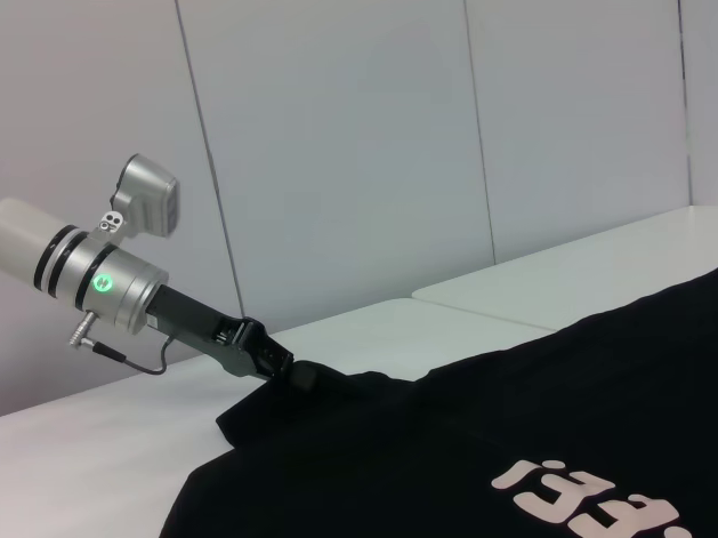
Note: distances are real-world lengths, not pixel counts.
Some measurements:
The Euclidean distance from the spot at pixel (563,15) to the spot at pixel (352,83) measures 35.7 centimetres.
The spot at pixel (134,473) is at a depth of 52.2 centimetres.
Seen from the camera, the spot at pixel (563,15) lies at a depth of 102.3 centimetres.
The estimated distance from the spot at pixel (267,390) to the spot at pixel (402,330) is 22.4 centimetres.
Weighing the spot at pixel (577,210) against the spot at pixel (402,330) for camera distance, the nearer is the spot at pixel (402,330).
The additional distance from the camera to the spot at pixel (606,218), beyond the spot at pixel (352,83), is 21.8 centimetres.
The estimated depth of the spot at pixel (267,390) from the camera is 58.0 centimetres.
